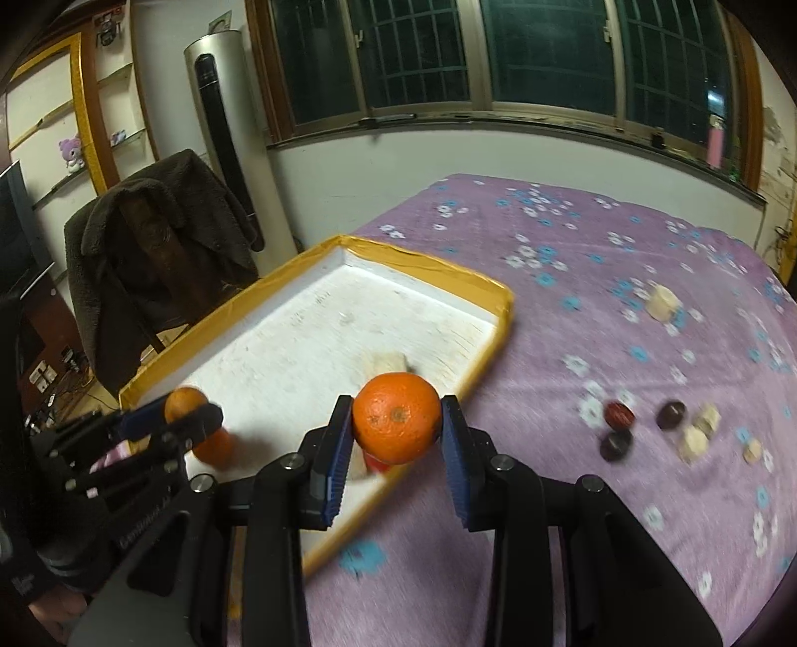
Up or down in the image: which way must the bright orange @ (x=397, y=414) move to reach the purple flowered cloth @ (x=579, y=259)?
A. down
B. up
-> B
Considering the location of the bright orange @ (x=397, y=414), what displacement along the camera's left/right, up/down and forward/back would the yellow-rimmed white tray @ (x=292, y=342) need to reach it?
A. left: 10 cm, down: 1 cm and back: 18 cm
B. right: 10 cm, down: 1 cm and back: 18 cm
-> B
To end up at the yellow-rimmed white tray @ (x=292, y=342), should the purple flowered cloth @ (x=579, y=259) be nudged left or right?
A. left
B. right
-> A
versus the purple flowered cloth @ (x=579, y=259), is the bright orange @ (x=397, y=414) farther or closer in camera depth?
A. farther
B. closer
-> B
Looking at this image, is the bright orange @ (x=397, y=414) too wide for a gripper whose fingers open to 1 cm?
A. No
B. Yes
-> B
